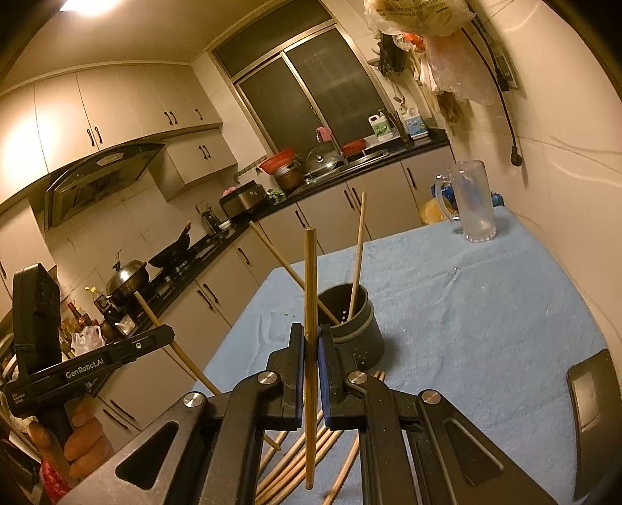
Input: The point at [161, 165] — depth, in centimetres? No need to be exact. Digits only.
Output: 144
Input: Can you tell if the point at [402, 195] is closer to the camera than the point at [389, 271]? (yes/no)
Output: no
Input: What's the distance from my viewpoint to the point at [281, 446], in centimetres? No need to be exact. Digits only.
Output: 24
